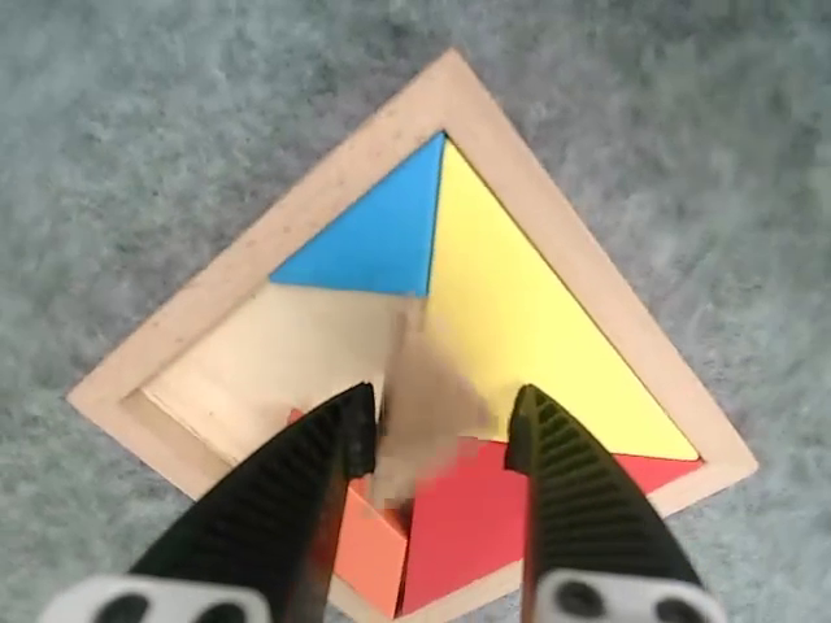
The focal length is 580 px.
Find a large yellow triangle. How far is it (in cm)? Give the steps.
Location: (503, 314)
Opposite edges: (470, 380), (573, 298)
Size in pixels = sqrt((573 - 470)^2 + (380 - 298)^2) = 132 px
True size: about 2.9 cm
Depth = focal length * true size / size in pixels = 580 * 2.9 / 132 = 12.7 cm
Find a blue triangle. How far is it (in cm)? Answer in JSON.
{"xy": [377, 247], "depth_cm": 11.9}
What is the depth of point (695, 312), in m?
0.135
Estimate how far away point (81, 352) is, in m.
0.142
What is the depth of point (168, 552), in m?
0.080
